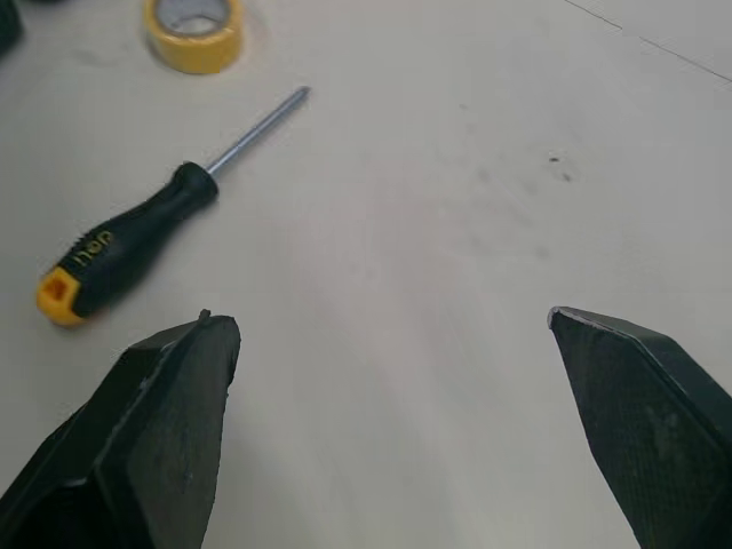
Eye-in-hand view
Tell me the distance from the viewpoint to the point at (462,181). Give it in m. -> About 0.212 m.
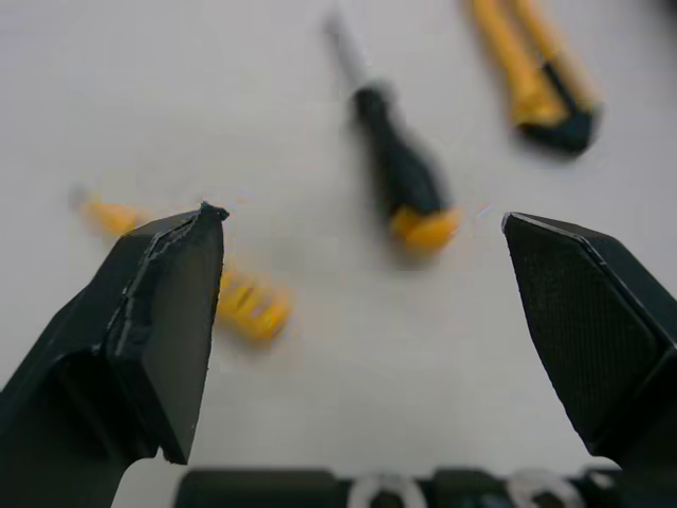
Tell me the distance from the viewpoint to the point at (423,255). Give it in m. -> About 0.175 m.
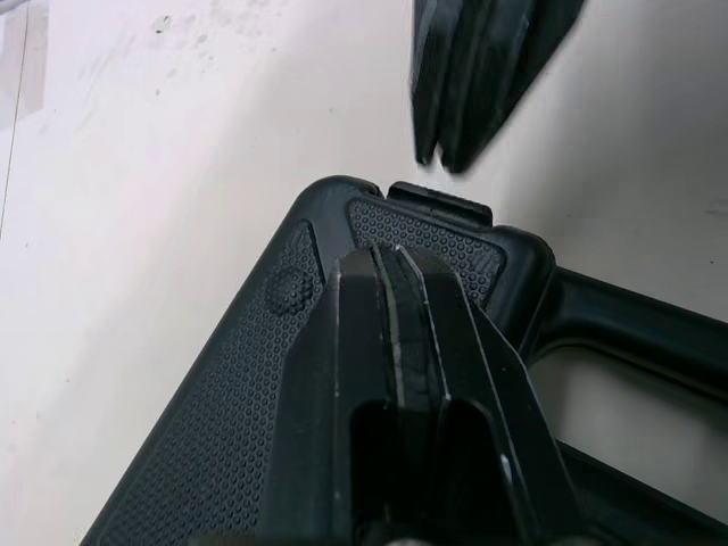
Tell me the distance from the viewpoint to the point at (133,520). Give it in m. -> About 0.105 m.
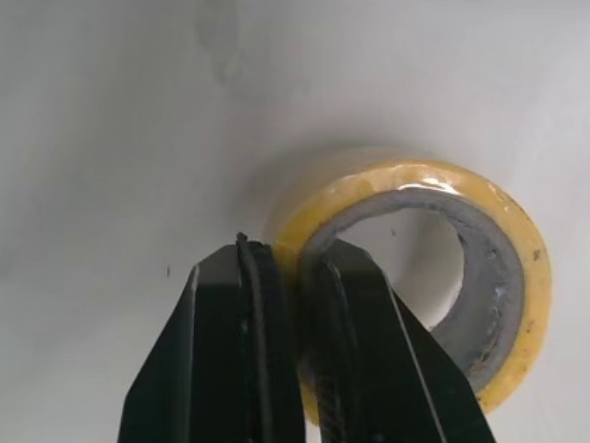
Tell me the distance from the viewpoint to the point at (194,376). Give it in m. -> About 0.063 m.
